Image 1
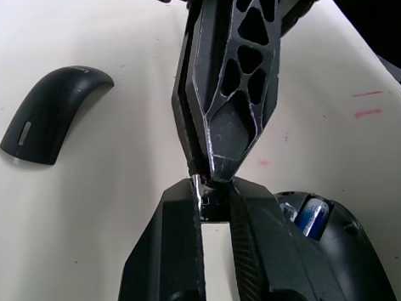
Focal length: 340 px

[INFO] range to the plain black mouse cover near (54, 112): 25.7 centimeters
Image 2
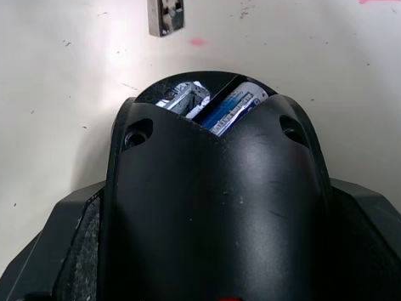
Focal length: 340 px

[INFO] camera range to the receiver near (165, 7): 8.6 centimeters
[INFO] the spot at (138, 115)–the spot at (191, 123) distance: 1.6 centimeters
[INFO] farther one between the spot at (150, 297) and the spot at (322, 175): the spot at (322, 175)
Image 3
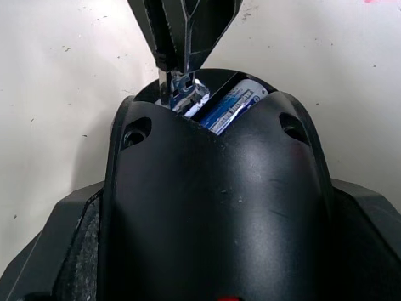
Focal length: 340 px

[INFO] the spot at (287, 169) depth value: 8.4 centimeters
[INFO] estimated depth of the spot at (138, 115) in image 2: 9.2 centimeters
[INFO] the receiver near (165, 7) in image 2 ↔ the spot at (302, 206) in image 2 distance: 6.0 centimeters
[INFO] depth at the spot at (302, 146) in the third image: 9.0 centimeters
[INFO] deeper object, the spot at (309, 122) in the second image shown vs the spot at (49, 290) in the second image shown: the spot at (309, 122) in the second image shown
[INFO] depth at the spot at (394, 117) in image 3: 12.9 centimeters
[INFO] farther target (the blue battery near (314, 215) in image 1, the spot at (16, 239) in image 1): the spot at (16, 239) in image 1
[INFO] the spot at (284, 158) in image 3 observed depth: 8.6 centimeters
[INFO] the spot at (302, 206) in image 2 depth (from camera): 8.0 centimeters
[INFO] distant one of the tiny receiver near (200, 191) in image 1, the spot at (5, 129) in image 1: the spot at (5, 129) in image 1
